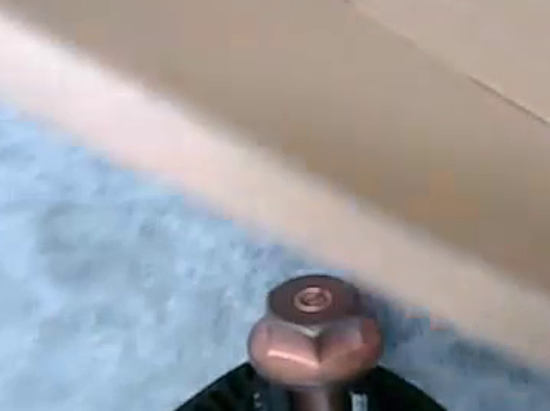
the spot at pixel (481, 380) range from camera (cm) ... 14.1
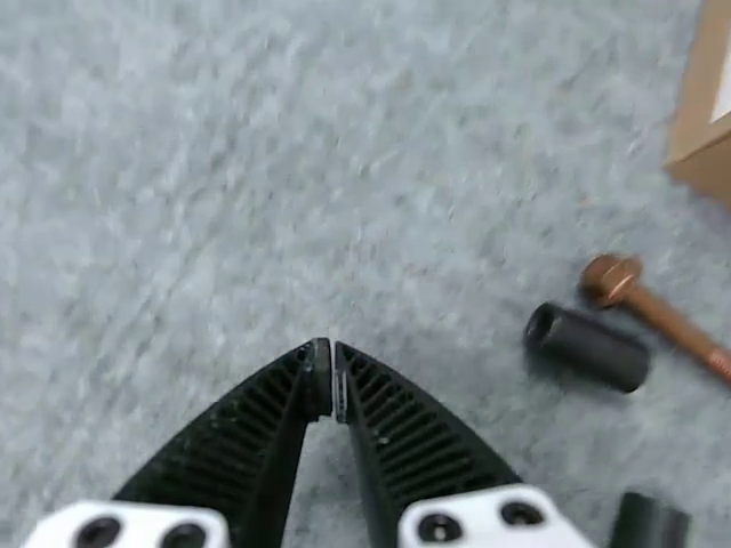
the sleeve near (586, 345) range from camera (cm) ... 15.0
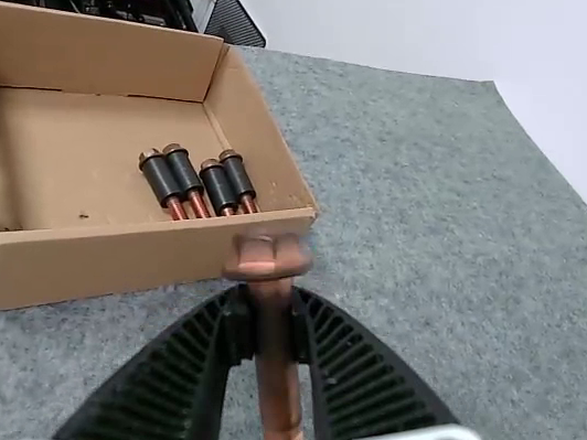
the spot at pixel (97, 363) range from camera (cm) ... 28.2
